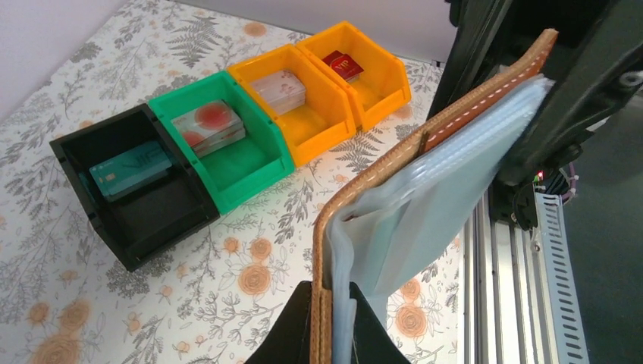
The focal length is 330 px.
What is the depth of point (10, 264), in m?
0.390
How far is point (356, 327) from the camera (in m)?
0.064
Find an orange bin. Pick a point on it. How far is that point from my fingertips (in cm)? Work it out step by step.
Where the fingertips would meet: pixel (329, 299), depth: about 9.5 cm
Orange bin: pixel (382, 67), depth: about 56.4 cm
Forward = object depth - fingertip depth = 56.4 - 9.5 = 46.9 cm
Right of the fingertips: about 10.1 cm
Down from the fingertips: about -22.9 cm
Total distance = sqrt(forward^2 + right^2 + down^2) = sqrt(46.9^2 + 10.1^2 + (-22.9)^2) = 53.2 cm
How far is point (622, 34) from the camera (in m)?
0.090
